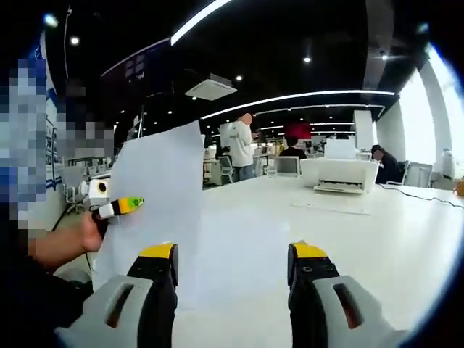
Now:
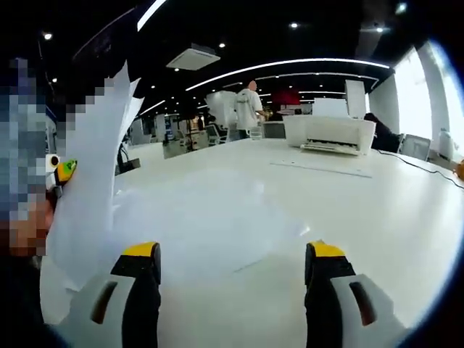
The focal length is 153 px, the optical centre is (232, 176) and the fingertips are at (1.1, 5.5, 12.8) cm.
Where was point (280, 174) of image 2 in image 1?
[299, 215]
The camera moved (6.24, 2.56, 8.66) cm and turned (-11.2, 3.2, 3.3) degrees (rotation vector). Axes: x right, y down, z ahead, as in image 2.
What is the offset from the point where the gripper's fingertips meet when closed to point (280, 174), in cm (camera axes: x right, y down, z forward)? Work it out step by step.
Same point in image 1: (299, 215)
Lens distortion: small
Corrected for the turn = (299, 215) rotated by (11.2, -3.2, -3.3) degrees = (289, 180)
Parallax in x = 289 − 280 = 9 px, too small to triangulate
Estimated depth ≈ 32.8 cm
Right of the camera ≈ 10.6 cm
Down from the camera ≈ -0.5 cm
Offset = (right, down, depth) − fingertips = (10.6, -0.5, 32.8) − (1.1, 5.5, 12.8) = (9.5, -6.0, 20.0) cm
If I closed now, would that point be between the fingertips? no
